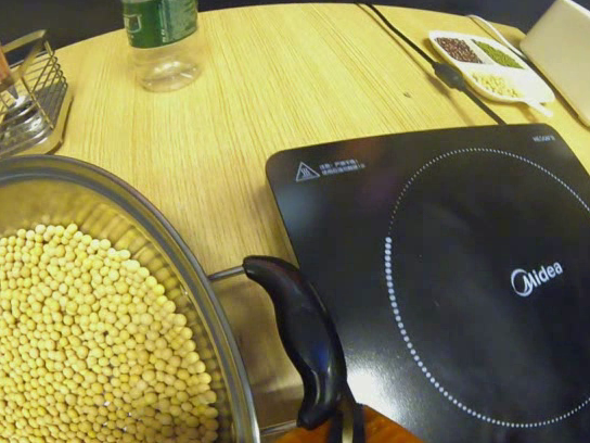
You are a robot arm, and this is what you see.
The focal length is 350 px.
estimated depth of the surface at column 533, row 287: 15.1 cm
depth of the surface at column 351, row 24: 37.3 cm
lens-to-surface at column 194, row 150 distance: 23.8 cm
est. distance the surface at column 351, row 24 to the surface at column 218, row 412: 46.6 cm
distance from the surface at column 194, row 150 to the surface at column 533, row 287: 23.8 cm
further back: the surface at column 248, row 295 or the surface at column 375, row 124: The surface at column 375, row 124
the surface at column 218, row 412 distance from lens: 14.3 cm
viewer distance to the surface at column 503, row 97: 29.2 cm
